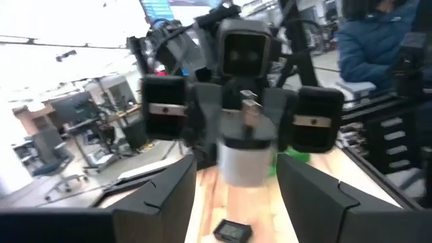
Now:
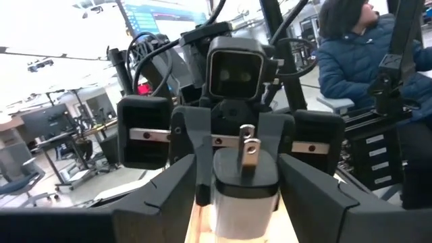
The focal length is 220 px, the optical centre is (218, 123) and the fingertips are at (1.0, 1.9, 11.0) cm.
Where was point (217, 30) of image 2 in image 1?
[227, 12]
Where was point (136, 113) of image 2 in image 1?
[156, 90]
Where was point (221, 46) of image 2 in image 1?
[229, 28]
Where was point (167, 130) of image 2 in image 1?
[182, 105]
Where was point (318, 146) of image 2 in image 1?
[320, 119]
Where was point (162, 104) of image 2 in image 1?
[178, 81]
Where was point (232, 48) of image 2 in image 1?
[239, 29]
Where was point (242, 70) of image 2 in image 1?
[250, 50]
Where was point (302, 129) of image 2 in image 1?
[305, 104]
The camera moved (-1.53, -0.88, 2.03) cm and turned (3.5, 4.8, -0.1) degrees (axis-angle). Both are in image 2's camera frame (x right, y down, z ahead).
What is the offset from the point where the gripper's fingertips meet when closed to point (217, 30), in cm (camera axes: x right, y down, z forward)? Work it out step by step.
Match in image 1: (227, 12)
Lens distortion: small
Corrected for the turn = (227, 12) rotated by (-3.5, -4.8, 0.1) degrees = (209, 28)
Shift in x = 209 - 217 = -8 px, too small to triangulate
Depth by eye ≈ 24.2 cm
Right of the camera ≈ -0.1 cm
Down from the camera ≈ -10.4 cm
From the fingertips = (right, down, depth) - fingertips = (-0.1, -10.4, 24.2) - (1.0, 1.9, 11.0) = (-1.1, -12.3, 13.2) cm
Is that point where the fingertips would close? no
